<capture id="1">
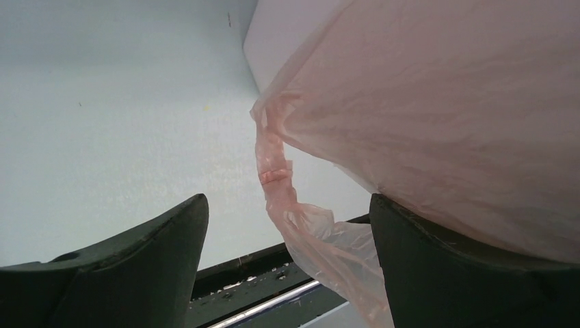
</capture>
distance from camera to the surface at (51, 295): 2 inches
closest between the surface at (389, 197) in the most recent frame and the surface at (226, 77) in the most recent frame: the surface at (389, 197) in the most recent frame
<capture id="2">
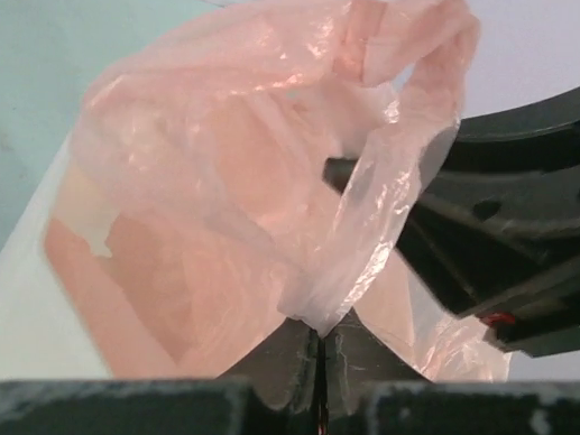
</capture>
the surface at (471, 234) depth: 6 inches
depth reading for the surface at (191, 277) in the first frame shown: 5 inches
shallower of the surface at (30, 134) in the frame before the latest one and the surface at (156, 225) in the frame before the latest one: the surface at (156, 225) in the frame before the latest one
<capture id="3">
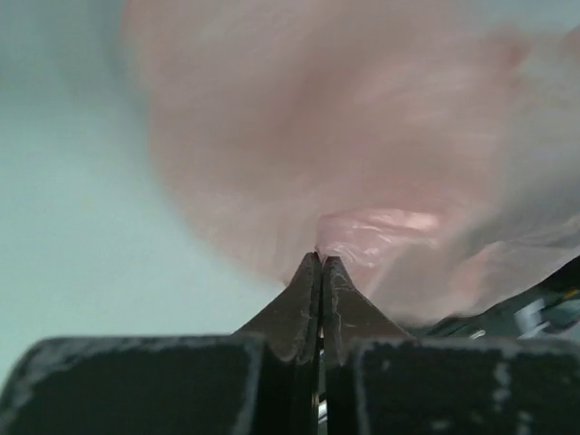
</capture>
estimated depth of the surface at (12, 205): 12 inches
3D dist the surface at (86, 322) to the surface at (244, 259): 5 inches
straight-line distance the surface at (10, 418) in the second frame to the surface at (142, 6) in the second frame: 30 inches
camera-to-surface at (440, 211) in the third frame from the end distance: 4 inches
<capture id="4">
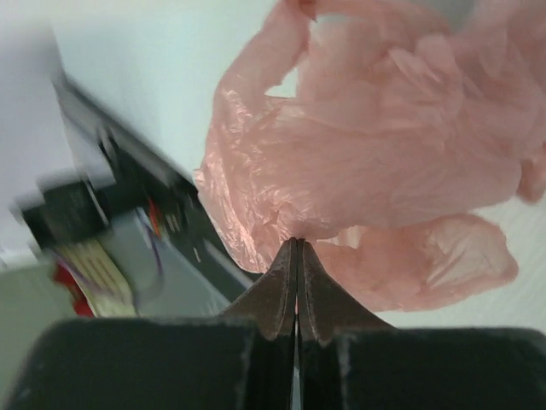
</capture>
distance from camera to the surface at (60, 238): 18 inches
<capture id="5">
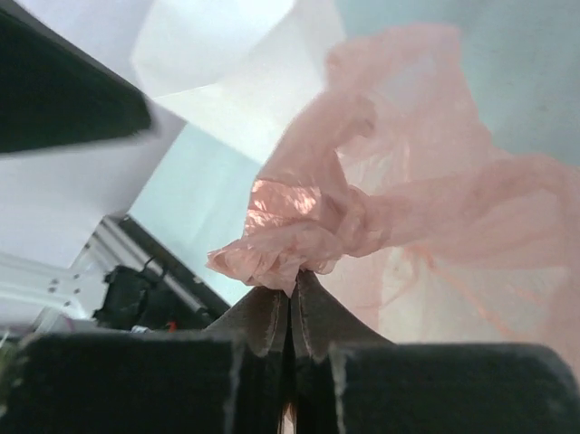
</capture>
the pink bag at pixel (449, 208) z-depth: 19 inches
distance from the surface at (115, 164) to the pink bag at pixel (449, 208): 26 inches
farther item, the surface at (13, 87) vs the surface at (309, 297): the surface at (13, 87)
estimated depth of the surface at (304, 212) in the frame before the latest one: 5 inches
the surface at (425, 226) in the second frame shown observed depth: 7 inches
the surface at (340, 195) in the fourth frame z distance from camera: 5 inches
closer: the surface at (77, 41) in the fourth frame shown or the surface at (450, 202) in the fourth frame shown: the surface at (450, 202) in the fourth frame shown
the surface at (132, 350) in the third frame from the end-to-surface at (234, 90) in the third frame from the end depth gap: 12 inches
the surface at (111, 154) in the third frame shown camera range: 12 inches
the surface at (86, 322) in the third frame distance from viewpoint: 13 inches
